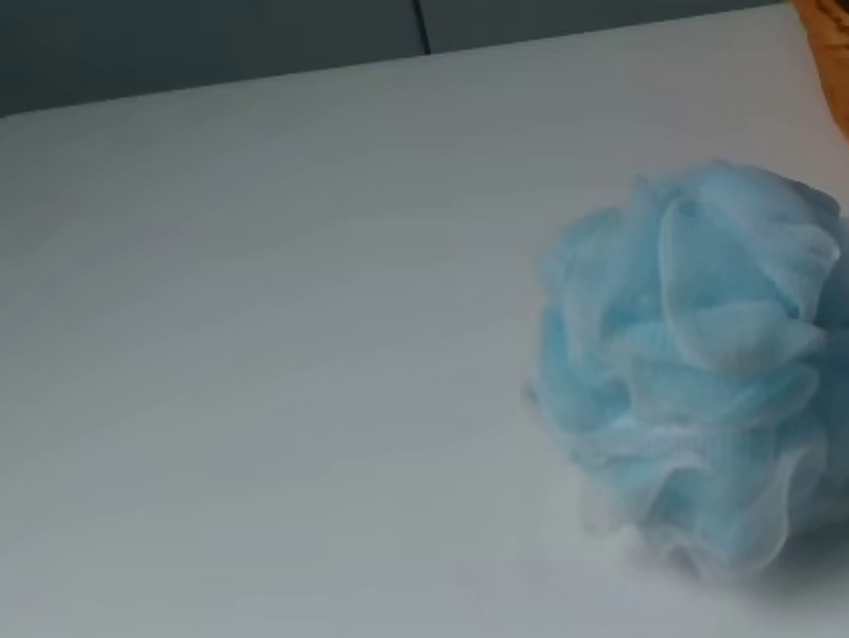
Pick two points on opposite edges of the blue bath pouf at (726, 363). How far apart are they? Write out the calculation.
True span ≈ 13.7 cm
Edge pixels: (634, 190), (813, 526)
Span in pixels = sqrt((813 - 634)^2 + (526 - 190)^2) = 381 px
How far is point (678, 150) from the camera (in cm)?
62.0
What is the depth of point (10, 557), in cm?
48.6
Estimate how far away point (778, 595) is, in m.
0.446
